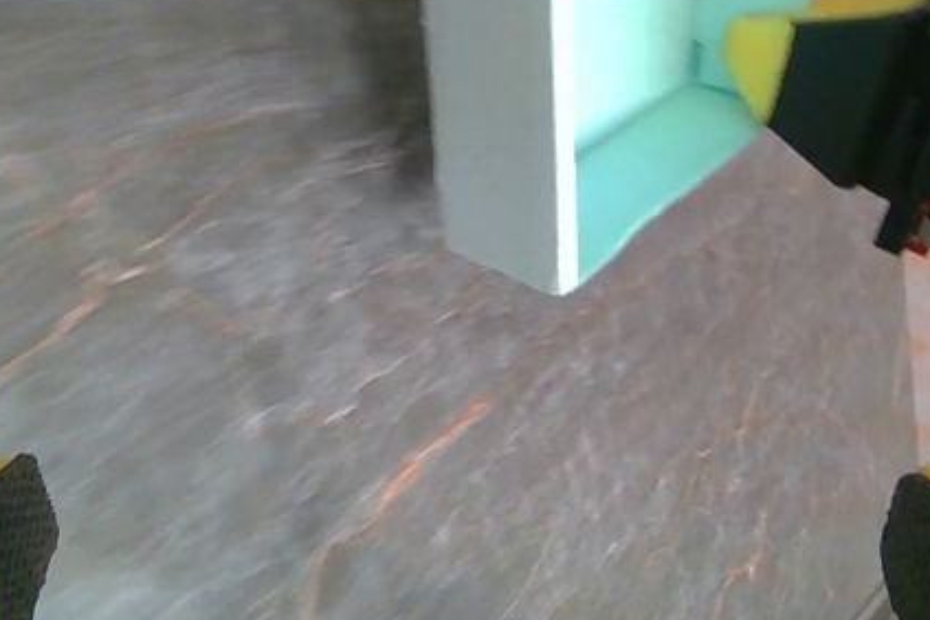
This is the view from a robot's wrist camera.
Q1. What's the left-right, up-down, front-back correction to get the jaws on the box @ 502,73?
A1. 7mm right, 9mm up, 117mm forward

